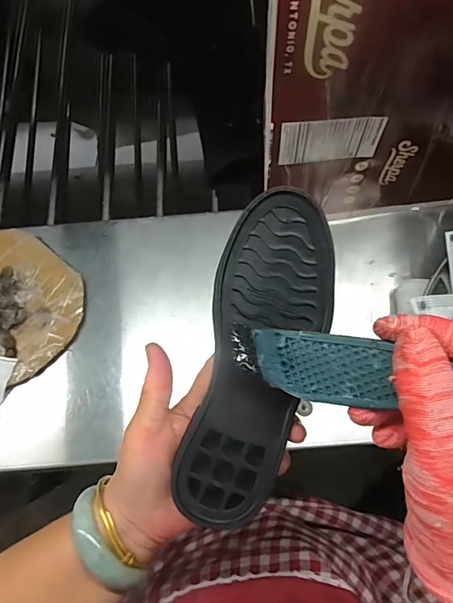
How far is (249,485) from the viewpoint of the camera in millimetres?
269

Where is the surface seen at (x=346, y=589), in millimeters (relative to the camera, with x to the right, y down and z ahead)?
(94, 225, 347)

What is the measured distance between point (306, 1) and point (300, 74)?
4.8cm

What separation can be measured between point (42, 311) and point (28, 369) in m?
0.056

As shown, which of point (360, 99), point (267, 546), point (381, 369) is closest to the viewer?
point (381, 369)

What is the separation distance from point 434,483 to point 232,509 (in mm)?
130

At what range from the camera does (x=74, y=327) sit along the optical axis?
0.421m

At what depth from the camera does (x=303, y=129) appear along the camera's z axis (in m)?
0.337

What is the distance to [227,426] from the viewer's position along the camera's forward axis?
267 mm

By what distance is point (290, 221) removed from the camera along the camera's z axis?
0.920 feet

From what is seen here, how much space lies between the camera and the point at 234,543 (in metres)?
0.402

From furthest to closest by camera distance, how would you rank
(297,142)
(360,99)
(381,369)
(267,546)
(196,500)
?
1. (267,546)
2. (297,142)
3. (360,99)
4. (196,500)
5. (381,369)

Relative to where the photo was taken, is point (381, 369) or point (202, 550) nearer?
point (381, 369)

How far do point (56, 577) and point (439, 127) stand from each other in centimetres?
42.5

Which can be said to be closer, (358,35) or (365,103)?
(358,35)

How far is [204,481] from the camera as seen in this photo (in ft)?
0.874

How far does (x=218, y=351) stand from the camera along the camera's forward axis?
269 millimetres

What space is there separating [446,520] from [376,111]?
0.886 feet

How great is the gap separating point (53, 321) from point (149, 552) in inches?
8.91

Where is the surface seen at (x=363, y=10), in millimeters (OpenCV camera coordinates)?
(82, -173, 259)

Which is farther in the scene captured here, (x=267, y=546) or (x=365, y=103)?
(x=267, y=546)

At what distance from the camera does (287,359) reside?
0.805 feet

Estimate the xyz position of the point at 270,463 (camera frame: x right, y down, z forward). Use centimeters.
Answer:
(2.7, 9.8, 26.9)
